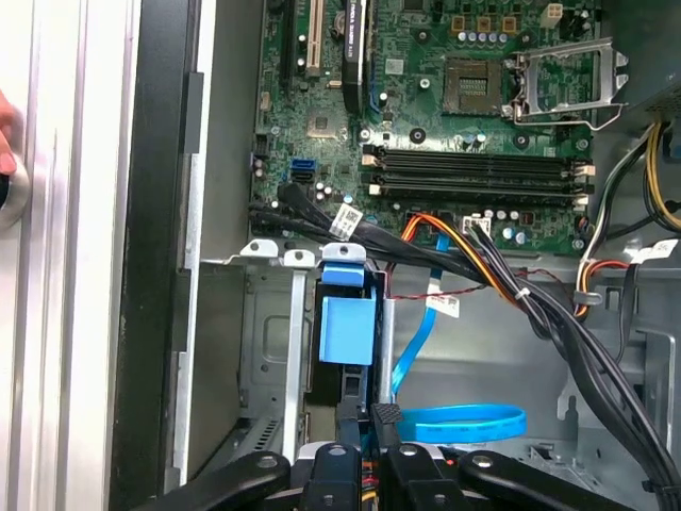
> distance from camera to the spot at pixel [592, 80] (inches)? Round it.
Roughly 12 inches
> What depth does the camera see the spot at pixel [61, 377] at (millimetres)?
Roughly 338 millimetres
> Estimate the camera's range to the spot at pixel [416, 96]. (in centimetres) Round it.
Roughly 31 centimetres
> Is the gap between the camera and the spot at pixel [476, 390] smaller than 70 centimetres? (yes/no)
Yes
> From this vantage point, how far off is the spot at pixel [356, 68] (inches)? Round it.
Roughly 10 inches
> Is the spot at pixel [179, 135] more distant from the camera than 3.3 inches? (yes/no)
Yes
